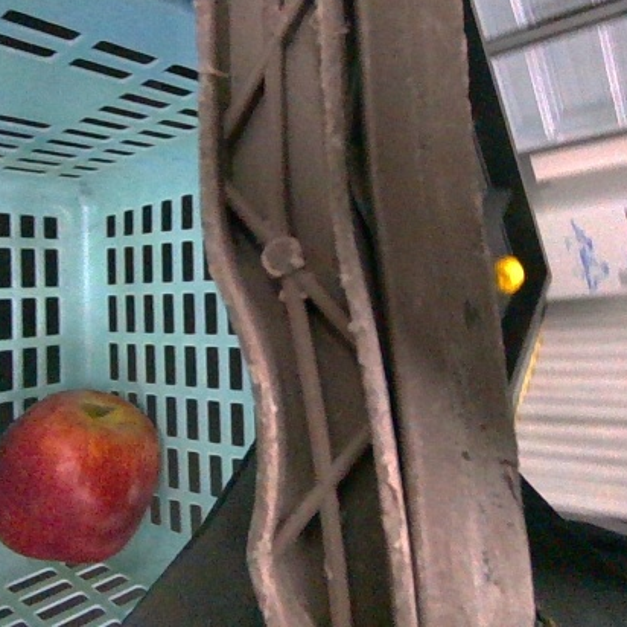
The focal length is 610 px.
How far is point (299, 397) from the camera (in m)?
0.071
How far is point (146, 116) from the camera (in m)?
0.254
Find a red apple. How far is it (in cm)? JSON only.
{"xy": [72, 475], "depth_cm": 28.0}
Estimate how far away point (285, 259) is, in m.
0.070
